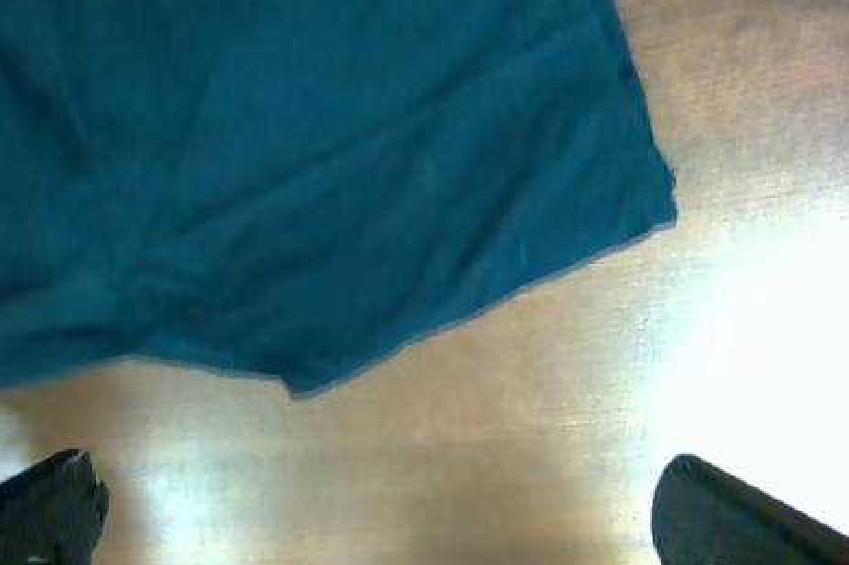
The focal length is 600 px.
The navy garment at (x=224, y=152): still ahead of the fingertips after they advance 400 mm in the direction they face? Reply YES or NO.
NO
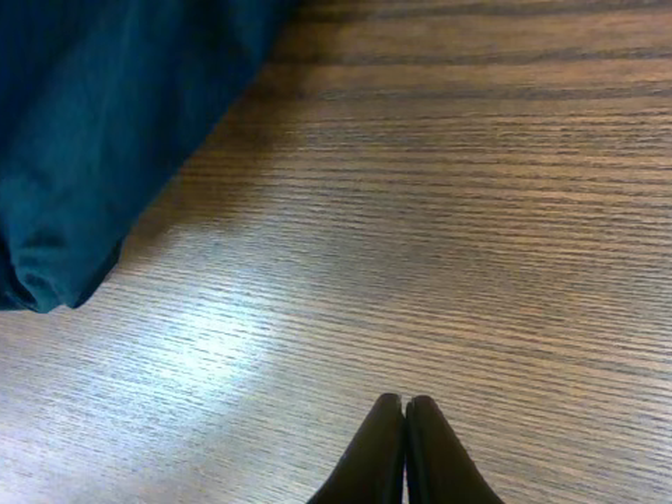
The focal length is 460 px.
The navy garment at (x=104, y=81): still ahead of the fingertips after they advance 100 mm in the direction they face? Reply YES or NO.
NO
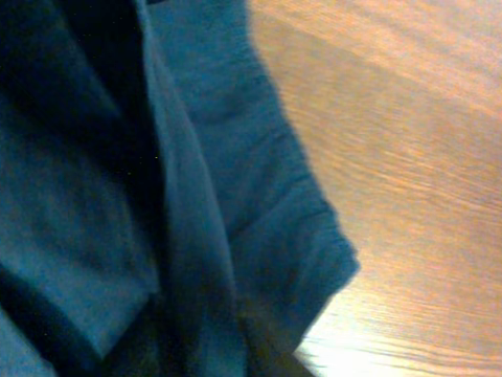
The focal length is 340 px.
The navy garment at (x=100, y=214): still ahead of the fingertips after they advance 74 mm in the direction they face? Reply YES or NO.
YES
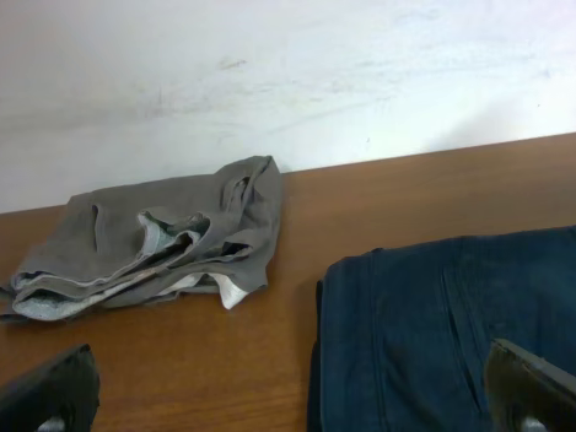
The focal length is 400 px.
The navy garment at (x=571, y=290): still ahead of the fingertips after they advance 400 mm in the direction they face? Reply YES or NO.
NO
